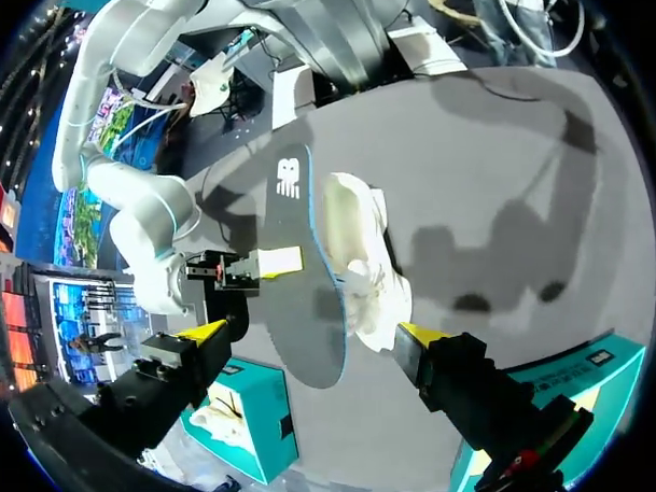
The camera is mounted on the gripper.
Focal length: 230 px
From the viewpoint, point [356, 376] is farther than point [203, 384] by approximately 316 mm.
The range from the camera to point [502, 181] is 301 mm.
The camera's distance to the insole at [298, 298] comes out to 203 mm.
